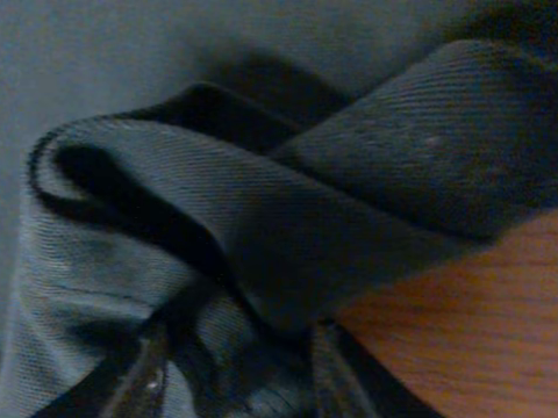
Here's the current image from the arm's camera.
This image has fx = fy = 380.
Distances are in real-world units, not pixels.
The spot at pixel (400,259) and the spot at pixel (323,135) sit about 0.030 metres from each other.
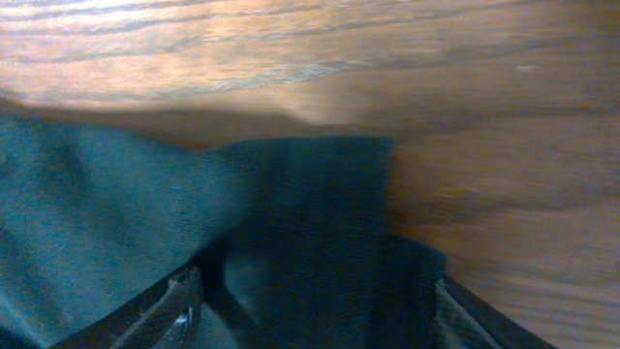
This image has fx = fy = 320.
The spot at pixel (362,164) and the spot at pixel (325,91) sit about 0.027 metres from each other.
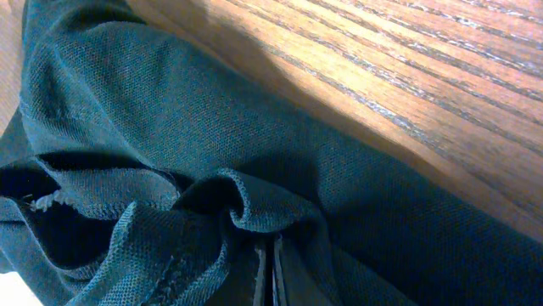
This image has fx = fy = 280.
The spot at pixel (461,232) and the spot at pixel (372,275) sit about 0.032 metres from each other.
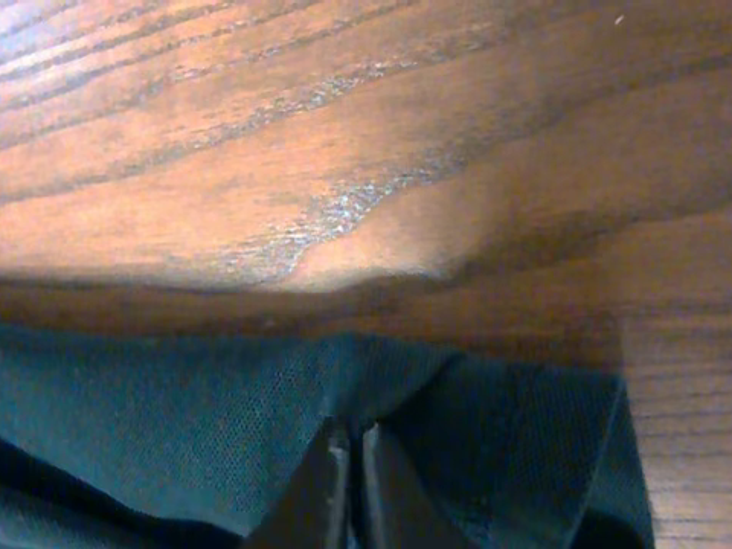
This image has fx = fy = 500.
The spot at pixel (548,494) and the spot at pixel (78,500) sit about 0.135 metres from each other.
